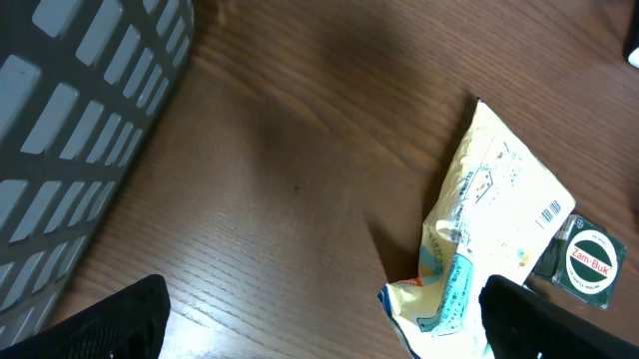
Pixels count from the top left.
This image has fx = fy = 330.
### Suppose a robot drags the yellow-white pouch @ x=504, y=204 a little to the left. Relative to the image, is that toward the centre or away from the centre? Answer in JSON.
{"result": "toward the centre"}

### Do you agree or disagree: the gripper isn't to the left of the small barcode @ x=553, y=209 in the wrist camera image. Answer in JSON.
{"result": "disagree"}

